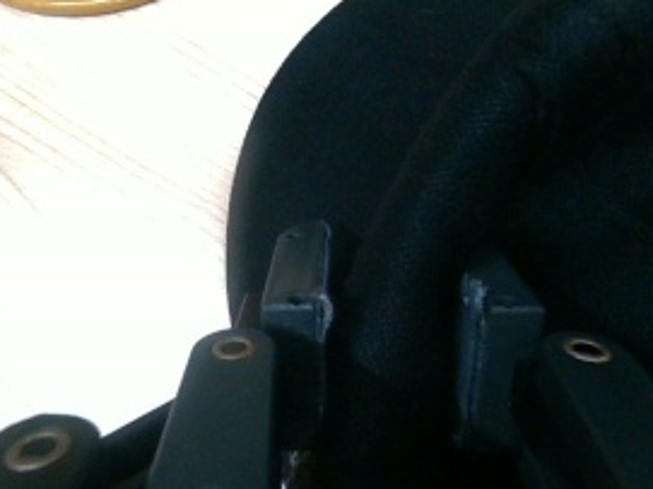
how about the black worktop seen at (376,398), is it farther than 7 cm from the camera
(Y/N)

I can't spot any black worktop.

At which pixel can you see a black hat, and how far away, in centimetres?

(589,162), 11.6 cm

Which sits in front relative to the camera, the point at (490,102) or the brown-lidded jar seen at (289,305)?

I can't spot any brown-lidded jar.

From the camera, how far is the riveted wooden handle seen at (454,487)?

I don't see the riveted wooden handle anywhere in the frame.

